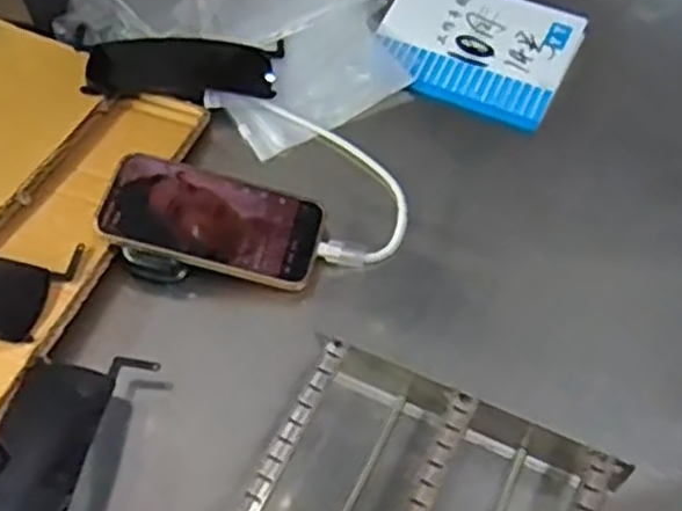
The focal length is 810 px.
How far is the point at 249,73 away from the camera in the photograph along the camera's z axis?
0.778 m

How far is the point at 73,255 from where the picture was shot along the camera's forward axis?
23.64 inches

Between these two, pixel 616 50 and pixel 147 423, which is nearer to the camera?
pixel 147 423

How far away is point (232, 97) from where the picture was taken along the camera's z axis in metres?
0.688

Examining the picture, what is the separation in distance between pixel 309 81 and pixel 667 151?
1.072 ft

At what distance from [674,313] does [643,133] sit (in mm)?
193

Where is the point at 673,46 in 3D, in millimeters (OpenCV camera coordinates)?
(312, -196, 742)

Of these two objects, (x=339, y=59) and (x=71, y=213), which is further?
(x=339, y=59)

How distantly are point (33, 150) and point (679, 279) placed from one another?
0.513 metres

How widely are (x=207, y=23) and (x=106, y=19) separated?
8.8 cm

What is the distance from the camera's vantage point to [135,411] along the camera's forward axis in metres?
0.570

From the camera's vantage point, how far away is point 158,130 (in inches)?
26.17

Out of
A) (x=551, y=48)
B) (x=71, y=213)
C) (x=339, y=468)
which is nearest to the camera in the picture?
(x=339, y=468)

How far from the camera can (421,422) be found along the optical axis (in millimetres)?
545

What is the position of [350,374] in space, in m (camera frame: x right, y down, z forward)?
(0.007, 0.082, 0.565)

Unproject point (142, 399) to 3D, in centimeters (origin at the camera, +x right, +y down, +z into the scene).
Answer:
(-13.6, 9.9, 57.5)

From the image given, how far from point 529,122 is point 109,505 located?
1.417 ft

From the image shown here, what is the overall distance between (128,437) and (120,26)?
376mm

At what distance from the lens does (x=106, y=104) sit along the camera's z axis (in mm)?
684

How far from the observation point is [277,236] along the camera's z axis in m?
0.606

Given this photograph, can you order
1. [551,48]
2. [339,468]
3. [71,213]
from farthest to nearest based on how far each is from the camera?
[551,48] → [71,213] → [339,468]

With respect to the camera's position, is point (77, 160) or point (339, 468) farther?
point (77, 160)

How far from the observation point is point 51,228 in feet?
2.048
